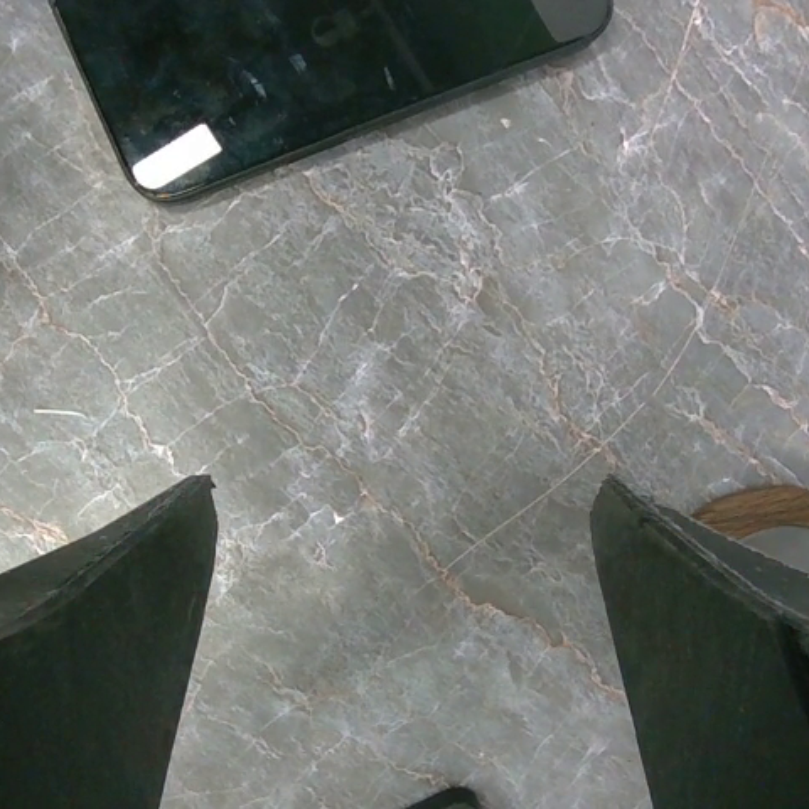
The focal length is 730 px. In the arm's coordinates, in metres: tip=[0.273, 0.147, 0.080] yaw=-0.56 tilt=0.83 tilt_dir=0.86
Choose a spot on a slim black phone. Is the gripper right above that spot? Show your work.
Slim black phone: pixel (233, 83)
Where the gripper would land: (366, 446)
Gap right in the image ≈ -0.036 m
Gap up in the image ≈ 0.101 m
Image right, in the arm's axes = (cos(yaw), sin(yaw)) = (cos(-0.56), sin(-0.56)) = (0.847, -0.531)
Image up, in the arm's axes = (-sin(yaw), cos(yaw)) = (0.531, 0.847)
Move = gap right × image right + gap up × image up = -0.036 × (0.847, -0.531) + 0.101 × (0.531, 0.847) = (0.023, 0.105) m
New position = tip + move = (0.273, 0.147) + (0.023, 0.105) = (0.296, 0.252) m
Length of the move = √(0.023² + 0.105²) = 0.107 m
Lined up (within 0.02 m)? 0.107 ≥ 0.02, so no
